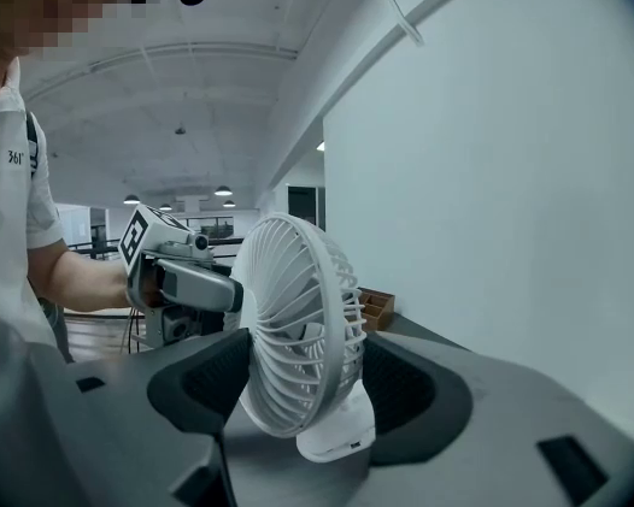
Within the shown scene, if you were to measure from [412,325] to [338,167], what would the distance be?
1.101 m

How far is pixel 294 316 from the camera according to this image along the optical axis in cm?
8.7

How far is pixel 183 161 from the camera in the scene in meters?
4.056

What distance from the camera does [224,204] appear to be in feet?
16.063

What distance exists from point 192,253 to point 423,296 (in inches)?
32.38

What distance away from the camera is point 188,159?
159.24 inches

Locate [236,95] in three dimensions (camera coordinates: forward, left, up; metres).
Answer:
(2.388, 1.377, 2.789)

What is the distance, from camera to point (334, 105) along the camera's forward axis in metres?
1.164

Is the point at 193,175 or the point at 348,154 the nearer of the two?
the point at 348,154

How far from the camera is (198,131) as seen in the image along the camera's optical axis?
3.141 metres

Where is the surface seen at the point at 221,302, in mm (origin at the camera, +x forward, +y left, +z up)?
(122, 70, -37)

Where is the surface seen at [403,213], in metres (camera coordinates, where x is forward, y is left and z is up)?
(0.786, -0.395, 0.178)

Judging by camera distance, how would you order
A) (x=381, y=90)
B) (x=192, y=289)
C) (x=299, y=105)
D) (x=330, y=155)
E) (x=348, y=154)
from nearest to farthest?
(x=192, y=289) < (x=381, y=90) < (x=348, y=154) < (x=330, y=155) < (x=299, y=105)

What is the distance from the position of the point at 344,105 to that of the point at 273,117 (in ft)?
9.011

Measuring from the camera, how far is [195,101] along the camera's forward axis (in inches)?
88.23

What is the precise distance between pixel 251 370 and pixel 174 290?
97 mm

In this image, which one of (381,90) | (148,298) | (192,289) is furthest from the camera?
(381,90)

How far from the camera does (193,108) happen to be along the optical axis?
7.900 feet

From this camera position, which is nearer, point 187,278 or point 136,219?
point 187,278

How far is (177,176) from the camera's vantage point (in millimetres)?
4445

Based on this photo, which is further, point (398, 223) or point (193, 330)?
point (398, 223)

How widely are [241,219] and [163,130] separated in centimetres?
312.1

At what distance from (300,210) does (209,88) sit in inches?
135.45
